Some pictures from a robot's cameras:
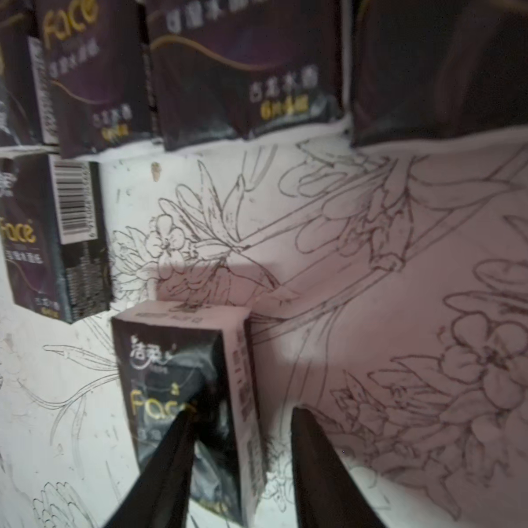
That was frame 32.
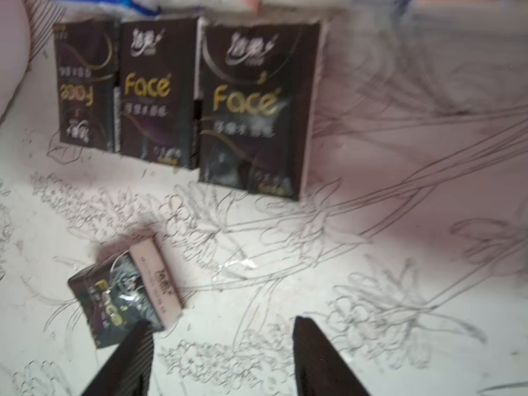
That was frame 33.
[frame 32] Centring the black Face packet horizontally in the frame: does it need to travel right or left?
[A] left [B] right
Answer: [B] right
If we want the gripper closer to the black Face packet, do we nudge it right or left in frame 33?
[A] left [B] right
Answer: [A] left
